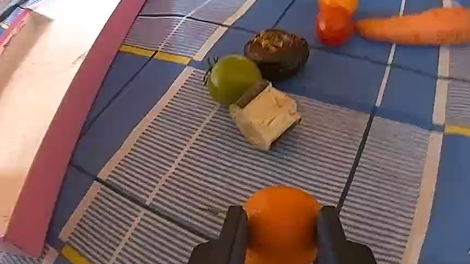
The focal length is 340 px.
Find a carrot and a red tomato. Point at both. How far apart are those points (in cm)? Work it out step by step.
Carrot: at (456, 24), depth ≈ 21.6 cm
Red tomato: at (332, 19), depth ≈ 23.0 cm
Gap across the image ≈ 9.3 cm
Depth gap = 23.0 − 21.6 = 1.4 cm
Total distance = √(gap across the image² + depth gap²) = √(9.3² + 1.4²) = 9.4 cm
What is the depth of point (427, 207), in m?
0.154
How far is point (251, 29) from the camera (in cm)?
26.0
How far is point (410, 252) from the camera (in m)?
0.140
